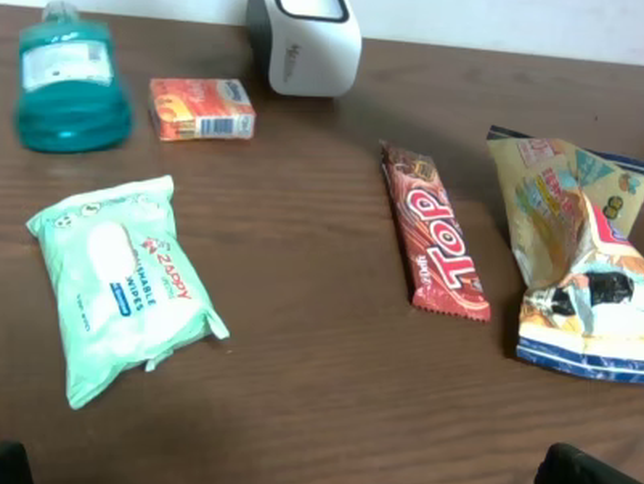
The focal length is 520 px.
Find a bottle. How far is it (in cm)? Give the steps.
Pixel: (74, 116)
Endpoints: (21, 76), (118, 76)
Size in the image = 118 - 21 = 97 px
True size ≈ 6.2 cm
Distance = focal length * true size / size in the image = 520 * 6.2 / 97 = 33.2 cm
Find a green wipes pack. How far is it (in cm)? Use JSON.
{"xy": [135, 307], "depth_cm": 24.5}
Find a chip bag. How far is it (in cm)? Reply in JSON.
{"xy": [614, 325], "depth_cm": 30.7}
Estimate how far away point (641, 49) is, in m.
0.815
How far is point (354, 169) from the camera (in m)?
0.432
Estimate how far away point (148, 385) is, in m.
0.257
